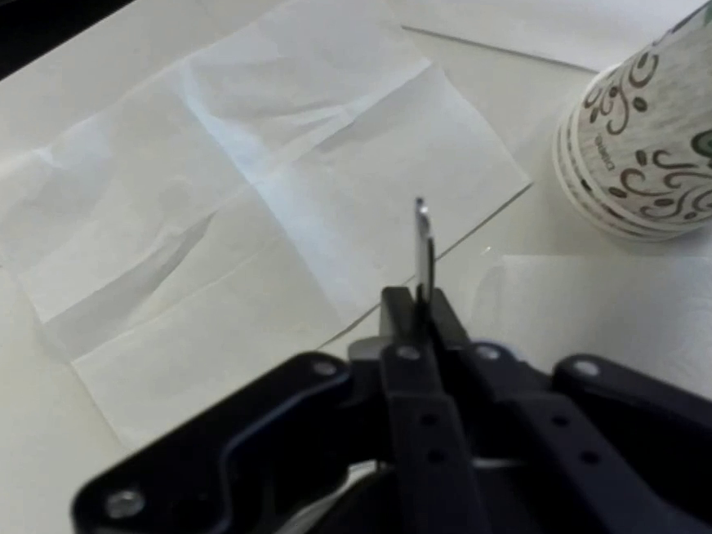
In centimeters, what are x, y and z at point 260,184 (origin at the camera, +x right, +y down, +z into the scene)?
(-4.7, -4.0, 28.9)

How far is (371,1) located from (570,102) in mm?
118

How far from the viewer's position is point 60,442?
0.252 metres

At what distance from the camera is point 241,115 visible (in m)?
0.296

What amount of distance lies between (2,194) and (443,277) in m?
0.215

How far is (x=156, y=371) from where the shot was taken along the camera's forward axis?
26.3cm

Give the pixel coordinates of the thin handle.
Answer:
(424, 246)

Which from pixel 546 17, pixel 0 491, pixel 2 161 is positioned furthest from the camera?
pixel 546 17

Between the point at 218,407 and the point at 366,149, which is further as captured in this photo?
the point at 366,149

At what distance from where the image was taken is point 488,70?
32.3 cm

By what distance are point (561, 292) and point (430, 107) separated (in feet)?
0.372

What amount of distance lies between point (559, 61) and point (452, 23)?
0.199 feet

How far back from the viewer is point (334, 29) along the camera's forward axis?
0.315 meters

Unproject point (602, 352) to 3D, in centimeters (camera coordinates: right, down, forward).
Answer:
(11.7, 4.1, 29.8)

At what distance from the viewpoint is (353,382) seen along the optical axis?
12.5 centimetres

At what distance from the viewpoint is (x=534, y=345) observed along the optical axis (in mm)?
294

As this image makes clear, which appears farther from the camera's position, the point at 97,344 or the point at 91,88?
the point at 91,88

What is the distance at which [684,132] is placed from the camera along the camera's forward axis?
0.802ft
